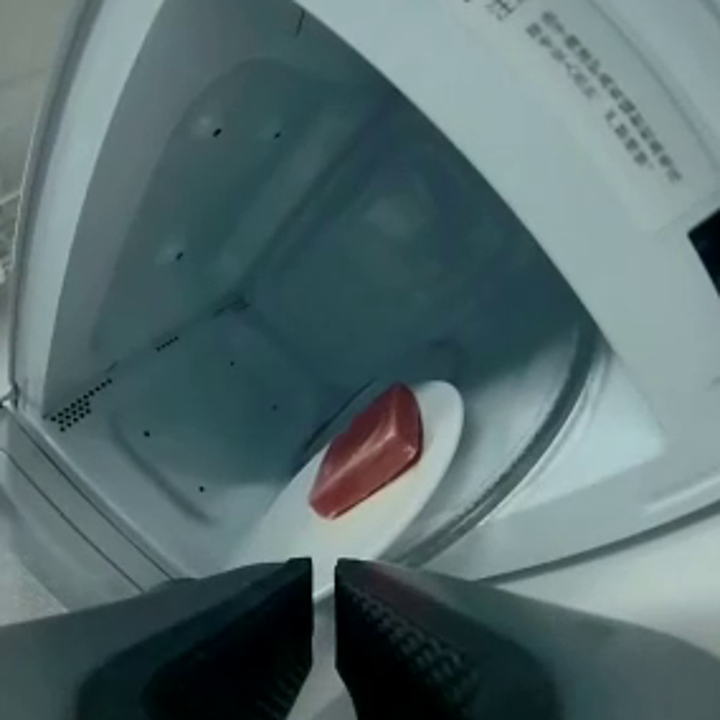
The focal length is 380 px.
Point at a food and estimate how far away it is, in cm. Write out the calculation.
Position in the image: (368, 455)
Opposite edges: (310, 504), (420, 410)
Span in the image = sqrt((420 - 310)^2 + (504 - 410)^2) = 145 px
True span ≈ 6.9 cm
Depth = focal length * true span / span in the image = 380 * 6.9 / 145 = 18.1 cm
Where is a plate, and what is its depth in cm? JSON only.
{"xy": [444, 434], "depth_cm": 15.0}
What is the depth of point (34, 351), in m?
0.19
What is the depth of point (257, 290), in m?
0.41
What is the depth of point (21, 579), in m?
0.20
